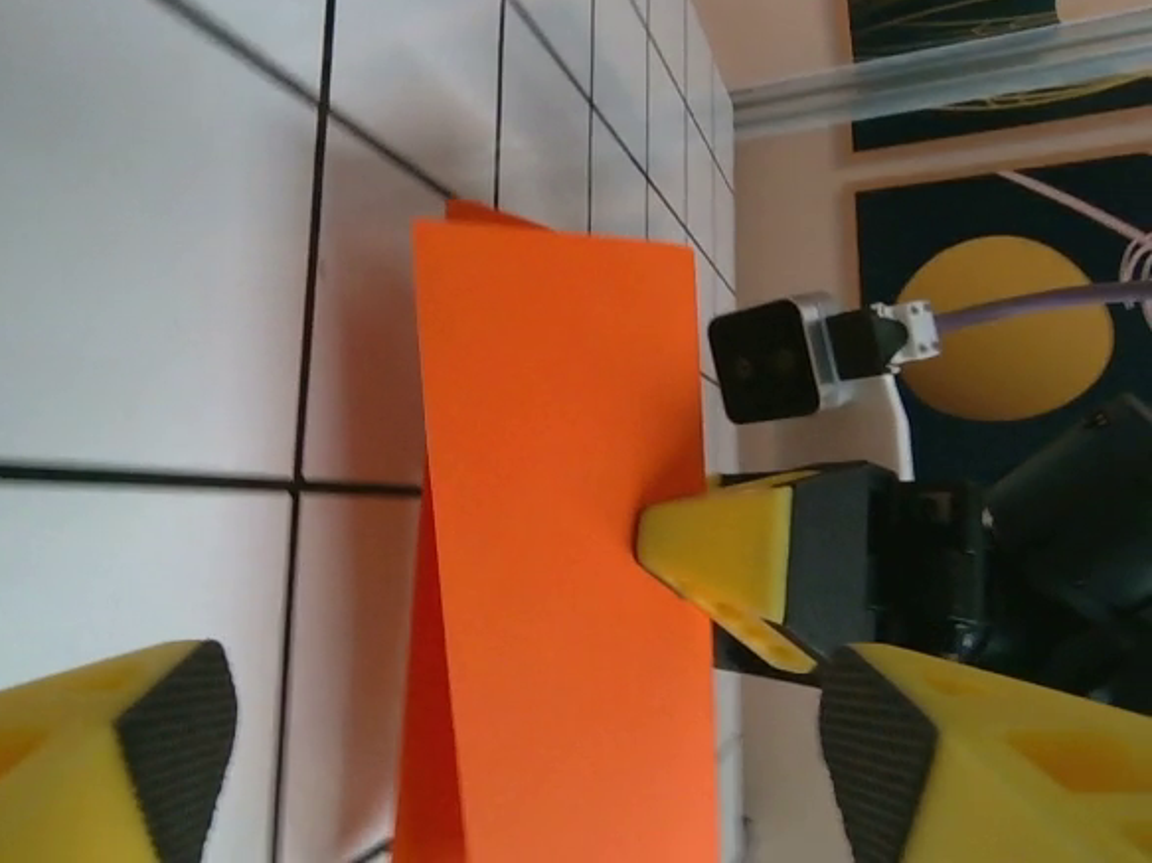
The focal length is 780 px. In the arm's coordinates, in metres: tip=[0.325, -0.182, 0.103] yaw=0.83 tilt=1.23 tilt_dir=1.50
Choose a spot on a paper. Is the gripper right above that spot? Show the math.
Paper: at (560, 567)
Going straight down, the gripper lands at: (32, 629)
Error right in the picture ≈ 0.093 m
Error up in the picture ≈ 0.006 m
Picture right, in the arm's axes = (cos(yaw), sin(yaw)) = (cos(0.83), sin(0.83)) = (0.675, 0.738)
Picture up, in the arm's axes = (-sin(yaw), cos(yaw)) = (-0.738, 0.675)
Move = error right × picture right + error up × picture up = 0.093 × (0.675, 0.738) + 0.006 × (-0.738, 0.675) = (0.058, 0.073) m
Target = tip + move = (0.325, -0.182) + (0.058, 0.073) = (0.383, -0.109) m
Length of the move = √(0.058² + 0.073²) = 0.093 m
Lined up (within 0.02 m)? 0.093 ≥ 0.02, so no
